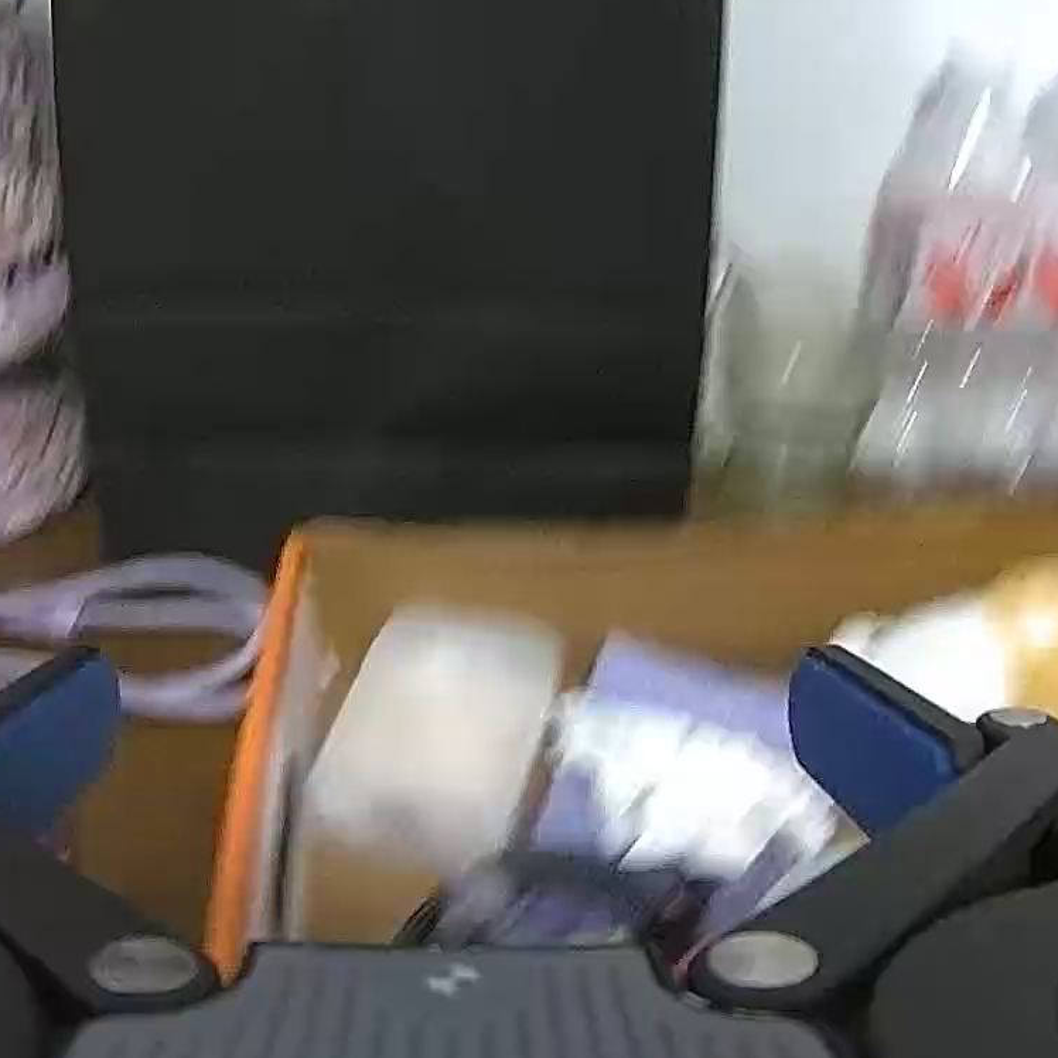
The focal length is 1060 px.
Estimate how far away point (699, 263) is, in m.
0.386
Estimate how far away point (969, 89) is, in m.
0.426
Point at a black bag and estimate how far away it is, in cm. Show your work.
Pixel: (393, 102)
Edge pixels: (64, 189), (713, 170)
Apparent size = √((713 − 64)² + (189 − 170)²) = 649 px
True size ≈ 24.4 cm
Distance = focal length × true size / apparent size = 1060 × 24.4 / 649 = 39.9 cm
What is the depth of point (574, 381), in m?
0.412
